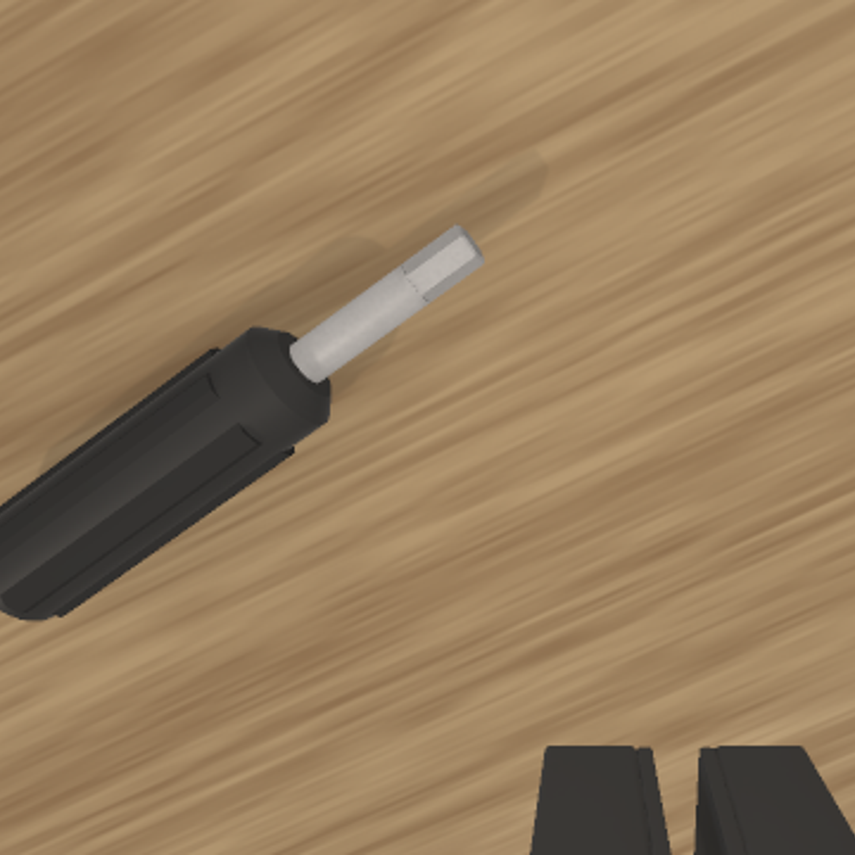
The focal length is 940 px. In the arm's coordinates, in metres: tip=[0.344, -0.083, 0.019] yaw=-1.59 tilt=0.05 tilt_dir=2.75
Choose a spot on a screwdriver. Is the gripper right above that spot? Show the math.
Screwdriver: at (188, 447)
Spot straight below the gripper: (634, 558)
Gap right in the image ≈ -0.064 m
Gap up in the image ≈ 0.025 m
Image right, in the arm's axes = (cos(yaw), sin(yaw)) = (cos(-1.59), sin(-1.59)) = (-0.019, -1.000)
Image up, in the arm's axes = (-sin(yaw), cos(yaw)) = (1.000, -0.019)
Move = gap right * image right + gap up * image up = -0.064 * (-0.019, -1.000) + 0.025 * (1.000, -0.019) = (0.026, 0.064) m
Goal = tip + move = (0.344, -0.083) + (0.026, 0.064) = (0.370, -0.019) m
Distance to move = sqrt(0.026^2 + 0.064^2) = 0.069 m
Lined up (within 0.02 m)? 0.069 >= 0.02, so no
